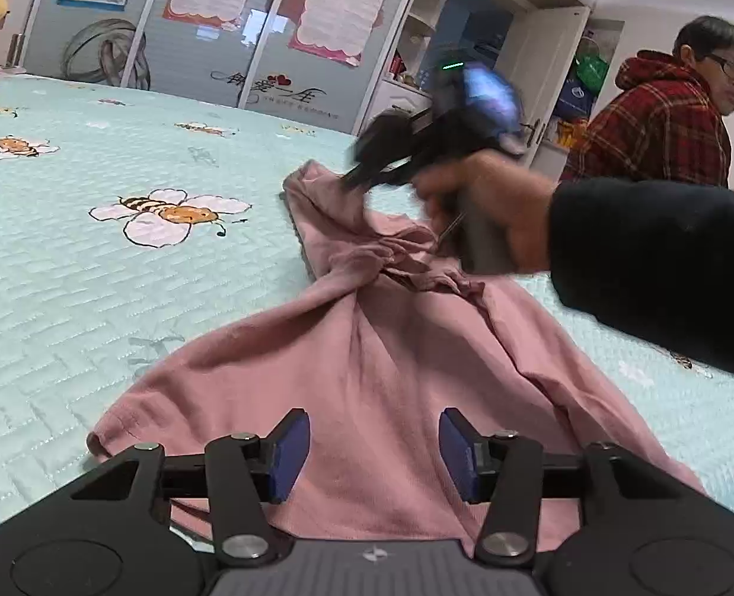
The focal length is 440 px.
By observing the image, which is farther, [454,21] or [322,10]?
[454,21]

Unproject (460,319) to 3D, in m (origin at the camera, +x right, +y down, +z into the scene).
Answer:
(0.085, 0.019, 0.395)

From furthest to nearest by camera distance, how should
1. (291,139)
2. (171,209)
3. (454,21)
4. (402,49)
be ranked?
(454,21) > (402,49) > (291,139) > (171,209)

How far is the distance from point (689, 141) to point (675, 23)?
206.7 cm

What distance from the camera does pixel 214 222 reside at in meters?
0.44

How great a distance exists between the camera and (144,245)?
0.34m

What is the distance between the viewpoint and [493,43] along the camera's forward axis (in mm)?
4459

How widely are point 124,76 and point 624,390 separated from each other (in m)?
2.49

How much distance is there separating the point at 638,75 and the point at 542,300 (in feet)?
2.02

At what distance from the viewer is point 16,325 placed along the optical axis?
200 millimetres

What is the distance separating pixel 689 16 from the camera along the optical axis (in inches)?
63.55

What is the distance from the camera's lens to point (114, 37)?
172.9 cm

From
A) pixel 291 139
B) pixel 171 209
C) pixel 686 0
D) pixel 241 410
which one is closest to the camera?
pixel 241 410

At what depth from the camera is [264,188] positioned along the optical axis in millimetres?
603

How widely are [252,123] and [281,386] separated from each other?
1.13 metres

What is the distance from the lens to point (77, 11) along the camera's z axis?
1.56 meters

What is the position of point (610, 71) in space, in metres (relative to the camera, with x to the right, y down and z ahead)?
(1.563, -1.479, 2.268)

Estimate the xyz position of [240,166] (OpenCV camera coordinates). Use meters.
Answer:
(-0.209, -0.218, 0.687)

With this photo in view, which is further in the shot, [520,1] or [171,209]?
[520,1]

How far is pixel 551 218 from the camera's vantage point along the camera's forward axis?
0.829 feet

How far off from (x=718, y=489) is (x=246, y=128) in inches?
45.79

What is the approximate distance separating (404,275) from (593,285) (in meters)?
0.23

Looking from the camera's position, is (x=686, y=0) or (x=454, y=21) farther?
(x=454, y=21)
